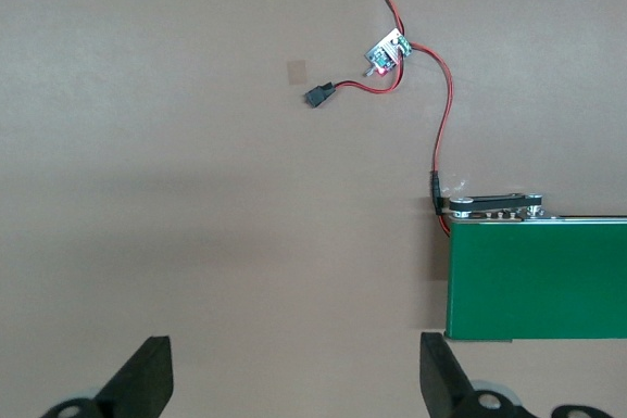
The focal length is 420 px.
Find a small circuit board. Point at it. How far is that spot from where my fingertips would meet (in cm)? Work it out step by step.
Where the fingertips would meet: pixel (298, 344), depth ~ 16.4 cm
Small circuit board: pixel (385, 54), depth ~ 52.5 cm
Ahead = object depth - fingertip depth = 52.5 - 16.4 = 36.1 cm
Right of the fingertips ~ 8.5 cm
Down from the fingertips ~ -22.5 cm
Straight-line distance = sqrt(ahead**2 + right**2 + down**2) = sqrt(36.1**2 + 8.5**2 + (-22.5)**2) = 43.4 cm
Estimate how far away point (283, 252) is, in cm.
57.6
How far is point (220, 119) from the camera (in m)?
0.55
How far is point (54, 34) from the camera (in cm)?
53.1
